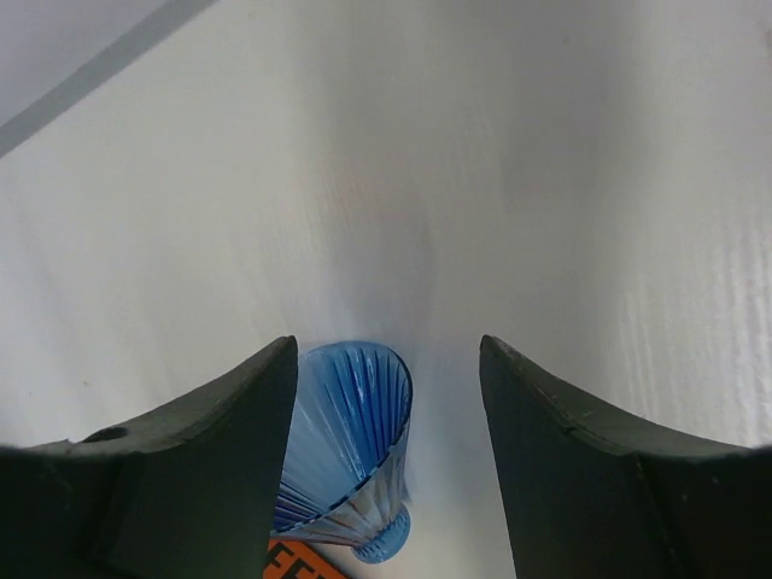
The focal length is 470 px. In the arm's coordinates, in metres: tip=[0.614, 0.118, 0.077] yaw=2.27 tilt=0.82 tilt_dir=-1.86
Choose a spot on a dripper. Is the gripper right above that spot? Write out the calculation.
Dripper: at (344, 452)
Spot straight below the gripper: (454, 307)
Gap right in the image: about -0.046 m
Gap up in the image: about -0.071 m
Image right, in the arm's axes = (cos(yaw), sin(yaw)) = (cos(2.27), sin(2.27)) = (-0.644, 0.765)
Image up, in the arm's axes = (-sin(yaw), cos(yaw)) = (-0.765, -0.644)
Move = gap right * image right + gap up * image up = -0.046 * (-0.644, 0.765) + (-0.071) * (-0.765, -0.644) = (0.084, 0.011) m
New position = tip + move = (0.614, 0.118) + (0.084, 0.011) = (0.698, 0.129) m
Distance to move = sqrt(0.084^2 + 0.011^2) = 0.085 m
Lined up (within 0.02 m)? 0.085 >= 0.02, so no
